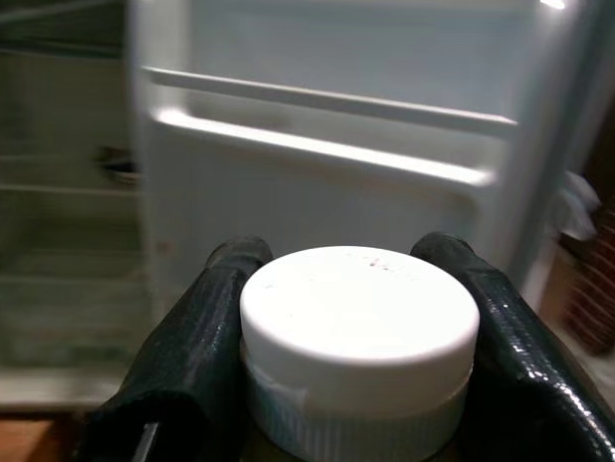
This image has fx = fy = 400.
Question: Find the depth of the cap at pixel column 359, row 327. (Unit: mm)
Answer: 59

Question: Looking at this photo, what's the depth of the spot at column 205, row 292? (Unit: mm)
Answer: 69

Question: Which is the more faraway one, the spot at column 467, row 124 or the spot at column 304, row 319?
Answer: spot at column 467, row 124

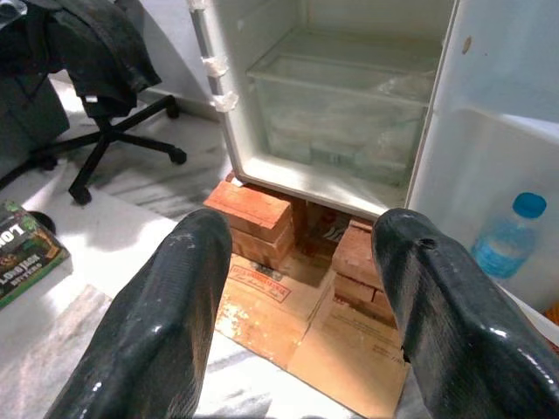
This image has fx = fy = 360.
Question: Find the depth of the book at pixel column 27, row 249. (Unit: mm)
Answer: 957

Question: Looking at this photo, what's the depth of the spot at column 408, row 402? (Unit: mm)
Answer: 712

Question: Which is the more faraway one, the spot at column 134, row 250 or the spot at column 455, row 162?
Answer: spot at column 134, row 250

